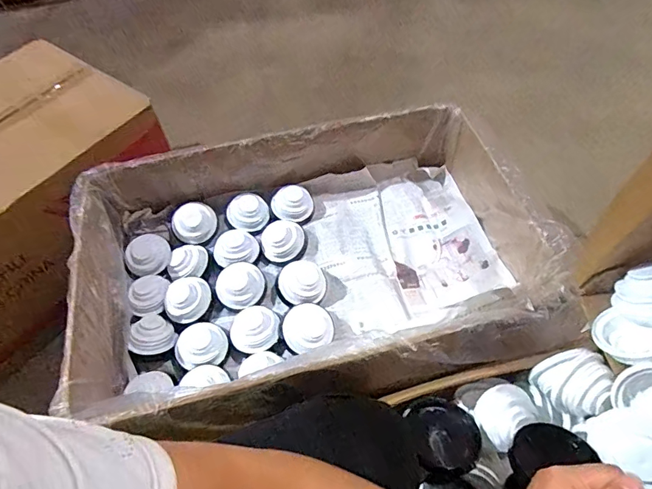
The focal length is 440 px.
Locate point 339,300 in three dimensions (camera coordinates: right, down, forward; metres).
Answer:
(0.023, 0.098, 0.767)

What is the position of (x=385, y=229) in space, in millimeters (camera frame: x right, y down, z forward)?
(116, -29, 858)

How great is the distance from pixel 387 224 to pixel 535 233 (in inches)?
11.20

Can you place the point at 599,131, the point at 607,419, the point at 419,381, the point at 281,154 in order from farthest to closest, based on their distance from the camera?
the point at 599,131, the point at 281,154, the point at 419,381, the point at 607,419

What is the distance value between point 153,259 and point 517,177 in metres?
0.637

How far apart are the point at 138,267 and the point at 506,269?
65.0 cm

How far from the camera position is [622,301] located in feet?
1.764

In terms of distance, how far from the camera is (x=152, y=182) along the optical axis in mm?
777

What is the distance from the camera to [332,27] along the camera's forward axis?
4.797 feet

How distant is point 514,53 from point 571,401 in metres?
1.265

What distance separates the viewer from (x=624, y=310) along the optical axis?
537 millimetres

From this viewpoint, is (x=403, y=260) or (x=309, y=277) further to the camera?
(x=403, y=260)

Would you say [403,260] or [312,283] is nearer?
[312,283]

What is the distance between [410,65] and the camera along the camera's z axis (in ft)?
4.579

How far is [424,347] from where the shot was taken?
0.567m

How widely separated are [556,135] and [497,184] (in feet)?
1.990

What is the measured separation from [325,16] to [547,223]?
1.152 metres

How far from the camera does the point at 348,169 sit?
0.881 metres

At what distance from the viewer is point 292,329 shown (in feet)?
2.301

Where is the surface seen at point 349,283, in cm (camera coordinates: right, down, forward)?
(4.1, 7.0, 78.0)

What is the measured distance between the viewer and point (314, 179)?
34.28 inches

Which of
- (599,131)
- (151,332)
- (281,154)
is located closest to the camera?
(151,332)

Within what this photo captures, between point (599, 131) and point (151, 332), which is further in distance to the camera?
point (599, 131)
